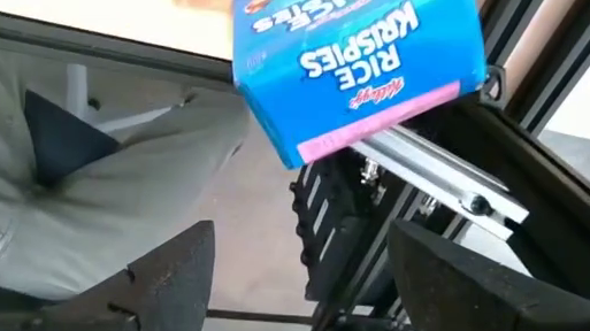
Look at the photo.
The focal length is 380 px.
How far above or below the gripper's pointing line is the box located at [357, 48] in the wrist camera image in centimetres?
5.1 cm up
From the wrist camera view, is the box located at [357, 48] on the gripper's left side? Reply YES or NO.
NO
